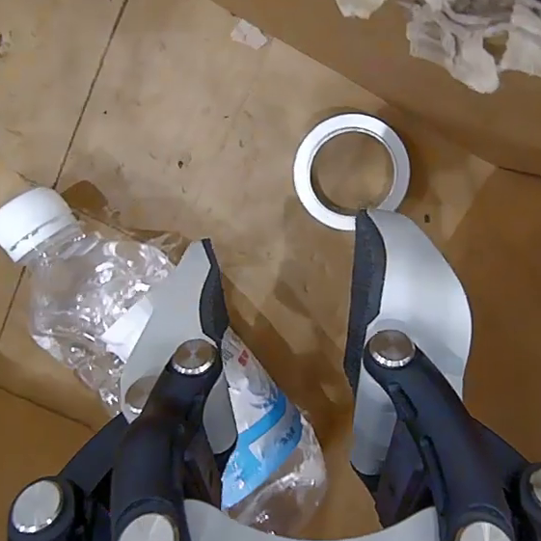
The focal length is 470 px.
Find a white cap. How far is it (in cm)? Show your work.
Pixel: (36, 215)
Edge pixels: (15, 198), (44, 241)
Size in pixels = sqrt((44 - 15)^2 + (241 - 198)^2) = 52 px
Actual size: about 2.1 cm
Distance = focal length * actual size / size in pixels = 470 * 2.1 / 52 = 19.0 cm
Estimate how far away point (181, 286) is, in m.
0.101
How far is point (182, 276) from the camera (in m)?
0.104
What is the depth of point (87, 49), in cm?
20.1
